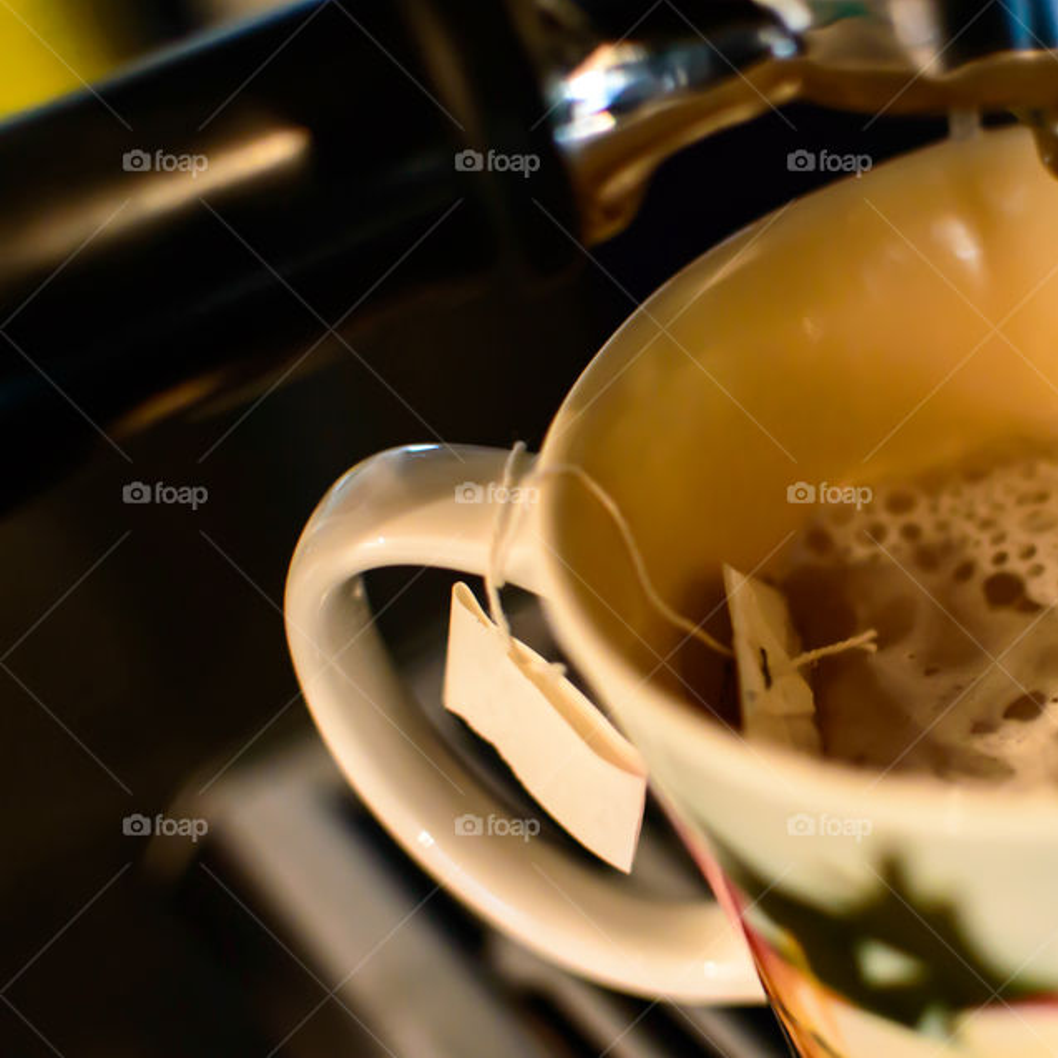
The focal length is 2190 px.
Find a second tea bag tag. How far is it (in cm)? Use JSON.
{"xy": [540, 713], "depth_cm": 16.7}
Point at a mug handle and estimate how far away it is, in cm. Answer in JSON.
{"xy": [434, 774], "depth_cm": 17.6}
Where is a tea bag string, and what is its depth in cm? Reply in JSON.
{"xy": [633, 550], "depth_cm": 16.9}
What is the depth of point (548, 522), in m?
0.157
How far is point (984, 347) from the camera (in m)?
0.200
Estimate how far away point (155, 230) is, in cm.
15.5
